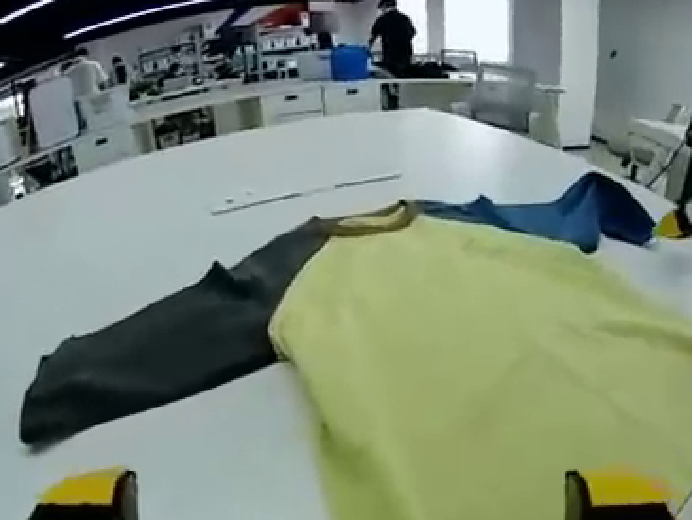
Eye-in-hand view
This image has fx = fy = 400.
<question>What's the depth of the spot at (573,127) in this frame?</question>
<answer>4.03 m</answer>
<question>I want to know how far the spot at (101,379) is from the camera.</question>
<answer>0.24 m</answer>
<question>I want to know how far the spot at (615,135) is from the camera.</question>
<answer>4.19 m</answer>
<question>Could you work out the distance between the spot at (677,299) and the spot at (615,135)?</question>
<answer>5.31 m</answer>
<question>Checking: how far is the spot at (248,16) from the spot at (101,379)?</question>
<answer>7.35 m</answer>
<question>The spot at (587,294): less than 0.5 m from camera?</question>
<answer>Yep</answer>
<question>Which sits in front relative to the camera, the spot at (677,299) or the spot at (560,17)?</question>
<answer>The spot at (677,299)</answer>
